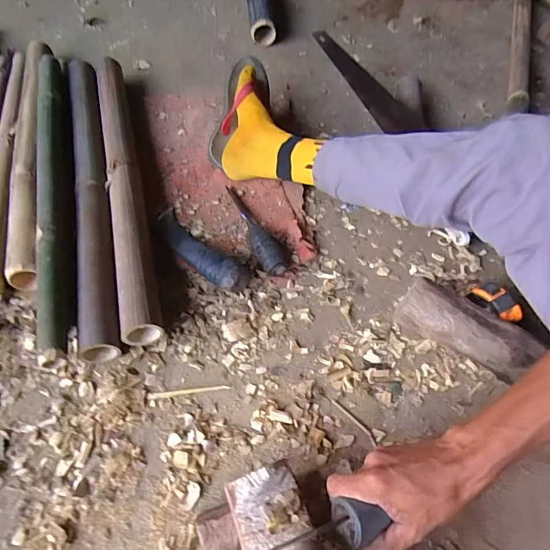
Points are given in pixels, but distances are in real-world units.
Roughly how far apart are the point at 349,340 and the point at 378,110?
0.413m

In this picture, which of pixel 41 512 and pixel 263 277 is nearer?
pixel 41 512

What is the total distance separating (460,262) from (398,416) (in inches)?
10.13

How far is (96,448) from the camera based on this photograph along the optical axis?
1.535 ft

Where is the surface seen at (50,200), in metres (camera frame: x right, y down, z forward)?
(-0.312, -0.104, 0.574)

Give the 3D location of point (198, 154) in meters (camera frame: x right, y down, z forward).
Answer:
(-0.137, -0.214, 0.733)

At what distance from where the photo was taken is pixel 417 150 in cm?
50.7

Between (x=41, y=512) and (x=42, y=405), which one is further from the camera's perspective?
(x=42, y=405)

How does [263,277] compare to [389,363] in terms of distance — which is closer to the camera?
[389,363]

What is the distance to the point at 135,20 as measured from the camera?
3.443 feet

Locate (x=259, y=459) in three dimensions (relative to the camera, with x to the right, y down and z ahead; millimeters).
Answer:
(-18, 210, 469)

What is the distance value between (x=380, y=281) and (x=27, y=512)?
1.664ft

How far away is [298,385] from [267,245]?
0.199 metres

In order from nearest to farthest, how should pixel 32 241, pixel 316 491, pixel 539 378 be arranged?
pixel 539 378 < pixel 316 491 < pixel 32 241

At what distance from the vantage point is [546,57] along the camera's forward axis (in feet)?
2.864

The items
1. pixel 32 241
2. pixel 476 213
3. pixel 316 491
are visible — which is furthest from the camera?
pixel 32 241

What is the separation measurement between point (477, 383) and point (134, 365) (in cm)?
43.4

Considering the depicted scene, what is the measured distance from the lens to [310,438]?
47.8cm

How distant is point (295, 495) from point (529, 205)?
14.62 inches

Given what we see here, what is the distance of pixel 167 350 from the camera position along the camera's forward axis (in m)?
0.537

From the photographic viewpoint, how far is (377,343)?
546mm

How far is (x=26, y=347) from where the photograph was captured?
0.524 m

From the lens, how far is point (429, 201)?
506mm
